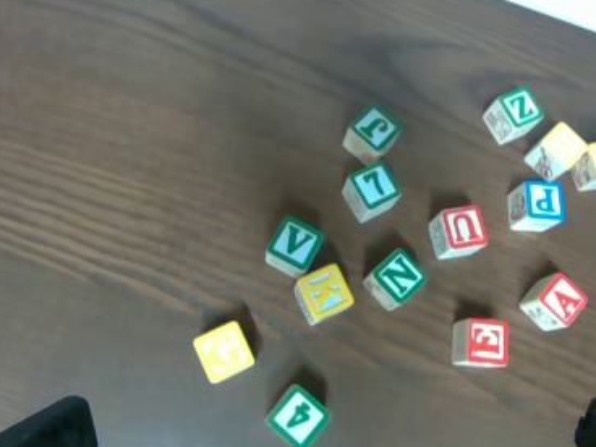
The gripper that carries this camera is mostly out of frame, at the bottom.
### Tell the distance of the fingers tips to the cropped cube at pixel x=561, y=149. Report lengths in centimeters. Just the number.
37.6

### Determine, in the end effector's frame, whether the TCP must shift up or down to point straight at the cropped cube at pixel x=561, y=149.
down

